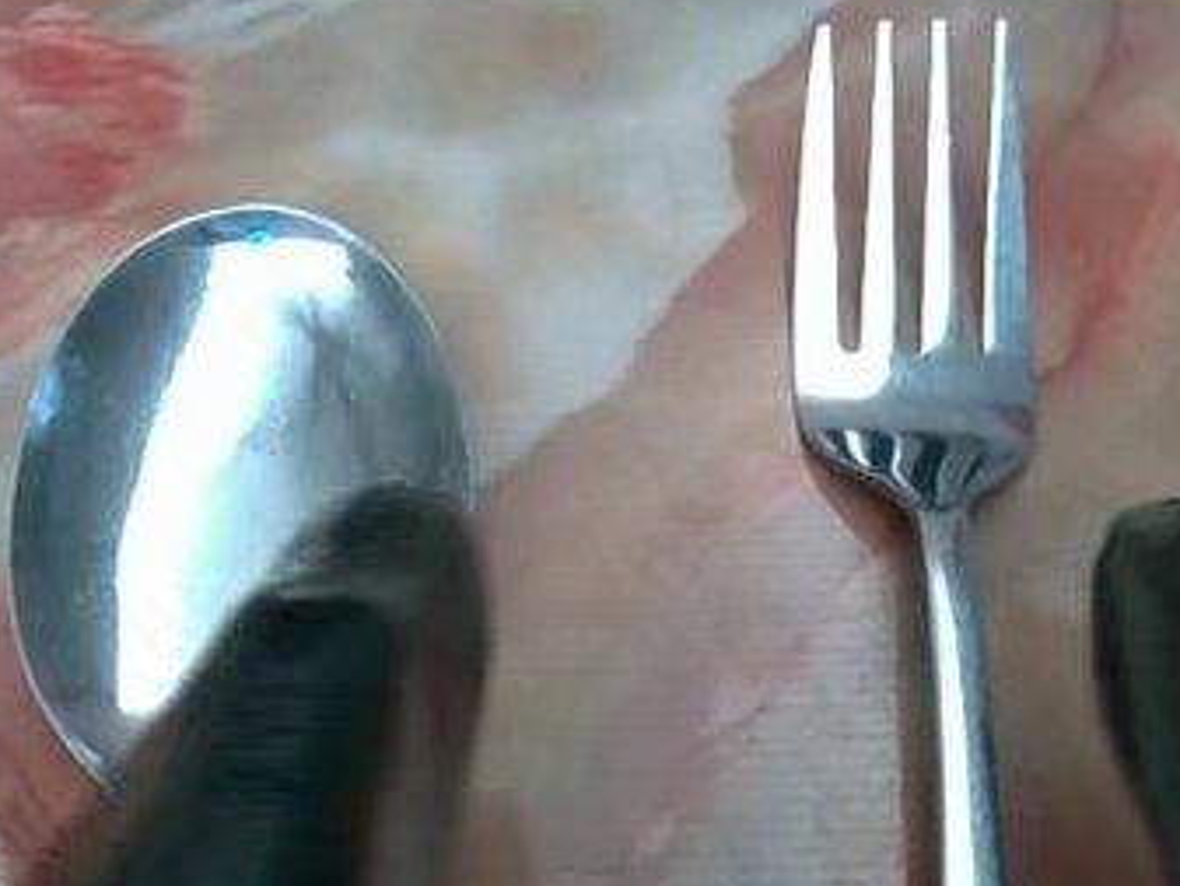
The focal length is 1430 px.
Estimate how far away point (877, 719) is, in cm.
12.0
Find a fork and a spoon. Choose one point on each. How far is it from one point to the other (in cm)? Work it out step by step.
Fork: pixel (929, 376), depth ~ 13.8 cm
Spoon: pixel (243, 450), depth ~ 11.8 cm
Gap in the image plane ~ 6.2 cm
Depth gap = 13.8 - 11.8 = 2.0 cm
Straight-line distance = sqrt(gap in the image plane**2 + depth gap**2) = sqrt(6.2**2 + 2.0**2) = 6.5 cm
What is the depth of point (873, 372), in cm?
13.9
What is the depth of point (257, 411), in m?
0.12
